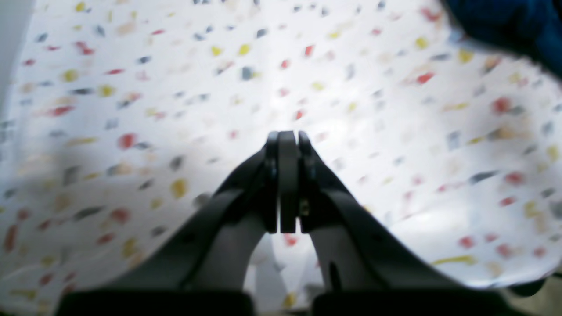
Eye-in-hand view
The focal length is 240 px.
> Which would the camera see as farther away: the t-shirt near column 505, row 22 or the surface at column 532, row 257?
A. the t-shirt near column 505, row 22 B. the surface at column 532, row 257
A
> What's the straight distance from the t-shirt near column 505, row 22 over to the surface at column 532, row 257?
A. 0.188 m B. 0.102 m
A
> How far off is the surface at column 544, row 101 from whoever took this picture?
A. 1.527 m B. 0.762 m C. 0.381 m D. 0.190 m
D
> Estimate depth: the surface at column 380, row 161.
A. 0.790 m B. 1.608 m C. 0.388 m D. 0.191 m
D
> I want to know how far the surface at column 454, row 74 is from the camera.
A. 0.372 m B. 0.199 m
B
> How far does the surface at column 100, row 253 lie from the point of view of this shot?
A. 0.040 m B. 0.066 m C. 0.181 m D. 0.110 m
C
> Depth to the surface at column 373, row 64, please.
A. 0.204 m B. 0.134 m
A
